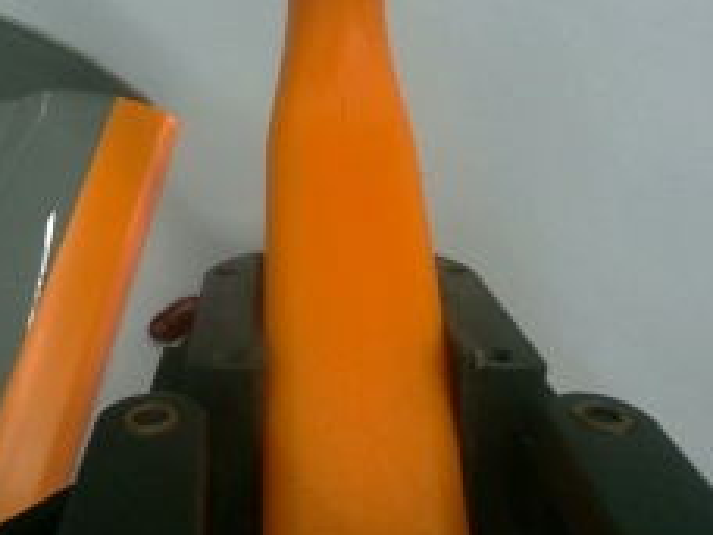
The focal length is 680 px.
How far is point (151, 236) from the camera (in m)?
0.163
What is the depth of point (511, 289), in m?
0.162
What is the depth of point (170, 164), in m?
0.173
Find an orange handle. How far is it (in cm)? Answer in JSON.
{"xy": [348, 211], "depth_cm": 9.6}
